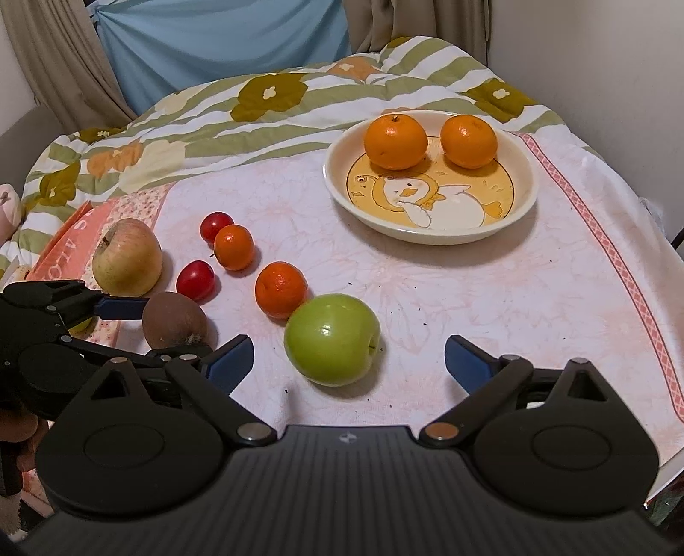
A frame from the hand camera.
(1) So if the plate at <435, 201> were to go to where the kiwi at <172, 319> is, what's that move in the camera's left/right, up/down and forward/back? Answer in m. Positive means left and down and forward.
Solution: (+0.198, +0.093, -0.078)
(2) To get the plate at <435, 201> over to the green apple, would it have to move closer to the camera or farther from the camera?
Solution: closer
(3) Suppose the fingers open to 0.1 m. Is the green apple too wide to slip between them? (Y/N)
Solution: N
(4) Seen from the wrist camera, is moving the green apple toward the kiwi a move to the right or to the left?
Solution: left
